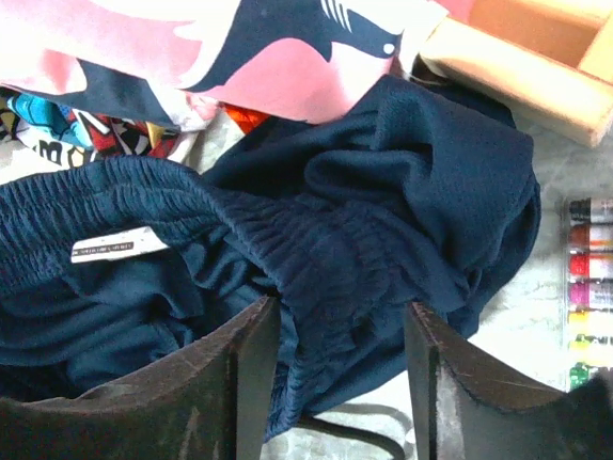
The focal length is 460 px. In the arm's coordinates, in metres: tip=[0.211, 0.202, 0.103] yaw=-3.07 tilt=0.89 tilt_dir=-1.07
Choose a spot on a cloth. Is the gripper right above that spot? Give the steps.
Cloth: pixel (363, 213)
Where the gripper would land: (355, 307)
Error right in the picture ≈ -0.003 m
Error up in the picture ≈ 0.031 m
Picture right, in the arm's axes = (cos(yaw), sin(yaw)) = (cos(-3.07), sin(-3.07)) = (-0.997, -0.072)
Picture up, in the arm's axes = (-sin(yaw), cos(yaw)) = (0.072, -0.997)
Move = error right × picture right + error up × picture up = -0.003 × (-0.997, -0.072) + 0.031 × (0.072, -0.997) = (0.005, -0.031) m
Goal = tip + move = (0.211, 0.202) + (0.005, -0.031) = (0.216, 0.171) m
Length of the move = √(0.005² + (-0.031)²) = 0.031 m
Lined up (within 0.02 m)? 0.031 ≥ 0.02, so no
